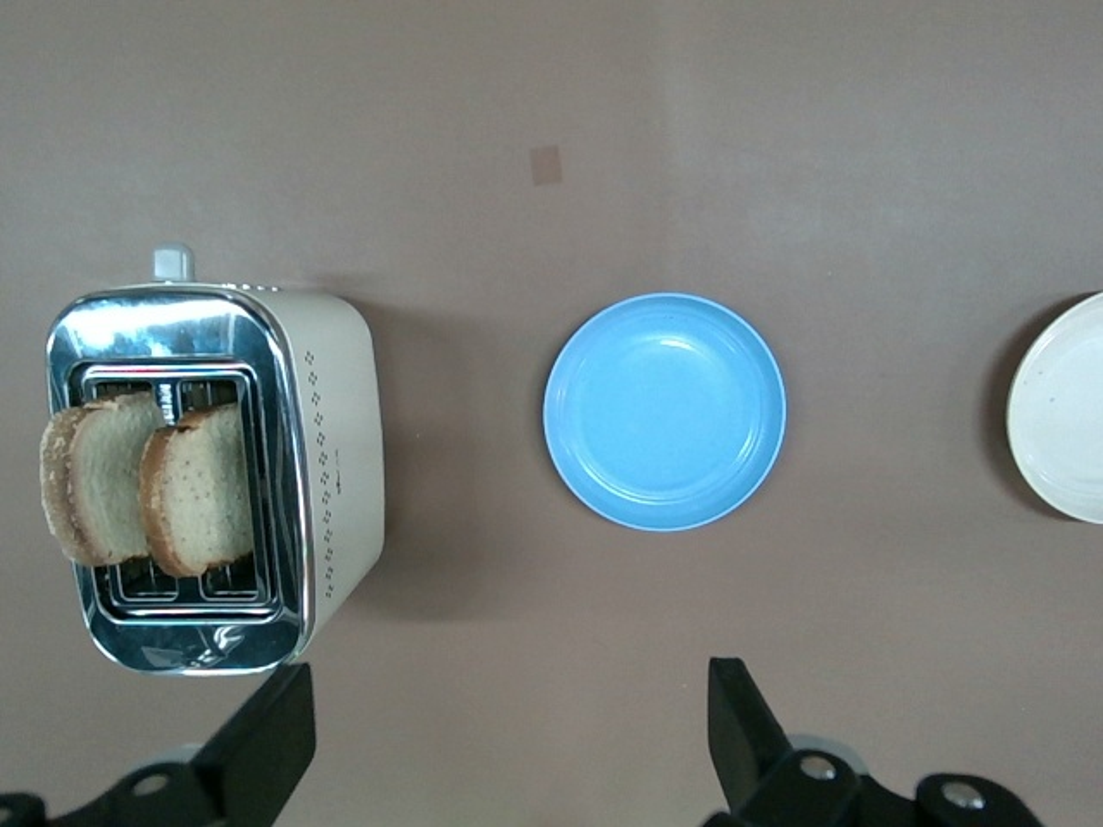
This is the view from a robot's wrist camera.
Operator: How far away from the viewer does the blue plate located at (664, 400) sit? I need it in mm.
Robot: 562 mm
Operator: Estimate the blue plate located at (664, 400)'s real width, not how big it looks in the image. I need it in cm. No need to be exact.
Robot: 20 cm
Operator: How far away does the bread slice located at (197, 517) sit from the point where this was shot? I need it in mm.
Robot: 396 mm
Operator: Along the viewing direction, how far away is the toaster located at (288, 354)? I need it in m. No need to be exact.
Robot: 0.40 m
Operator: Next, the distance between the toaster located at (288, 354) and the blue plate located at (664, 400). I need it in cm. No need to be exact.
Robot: 30 cm
